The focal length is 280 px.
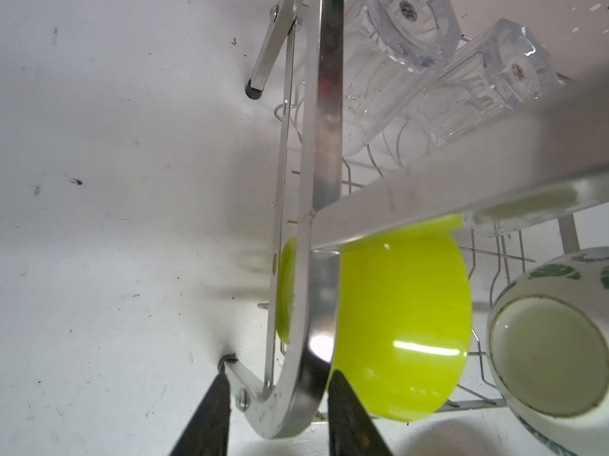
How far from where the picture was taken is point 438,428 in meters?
0.291

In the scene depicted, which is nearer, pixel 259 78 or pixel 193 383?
pixel 193 383

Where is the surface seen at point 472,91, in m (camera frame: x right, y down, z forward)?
(0.111, -0.085, 0.199)

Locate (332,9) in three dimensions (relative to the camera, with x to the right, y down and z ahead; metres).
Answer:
(0.011, -0.086, 0.119)

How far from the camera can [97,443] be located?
0.569 ft

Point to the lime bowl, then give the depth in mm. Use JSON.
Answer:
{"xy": [400, 325], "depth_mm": 119}

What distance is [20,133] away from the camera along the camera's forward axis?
181mm

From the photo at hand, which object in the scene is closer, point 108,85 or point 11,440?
point 11,440

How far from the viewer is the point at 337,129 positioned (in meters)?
0.107

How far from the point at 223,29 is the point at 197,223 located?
180 mm

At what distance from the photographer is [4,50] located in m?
0.184

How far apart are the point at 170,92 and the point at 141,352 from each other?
19.5cm

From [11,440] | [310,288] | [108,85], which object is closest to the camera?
[310,288]

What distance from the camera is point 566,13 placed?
0.457 m

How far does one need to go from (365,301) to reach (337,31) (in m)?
0.105

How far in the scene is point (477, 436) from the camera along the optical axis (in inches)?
12.21

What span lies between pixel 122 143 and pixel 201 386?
0.183 meters

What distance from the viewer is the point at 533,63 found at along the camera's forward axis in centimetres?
20.4
